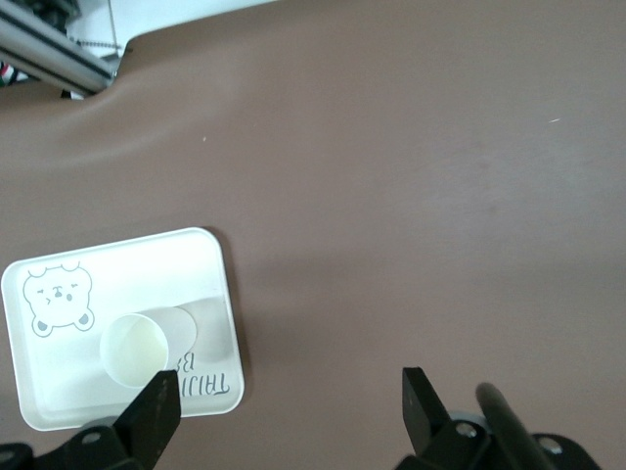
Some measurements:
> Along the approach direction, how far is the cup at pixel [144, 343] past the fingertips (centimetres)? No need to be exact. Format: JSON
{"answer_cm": 27}
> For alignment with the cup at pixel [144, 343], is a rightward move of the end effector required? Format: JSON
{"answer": false}
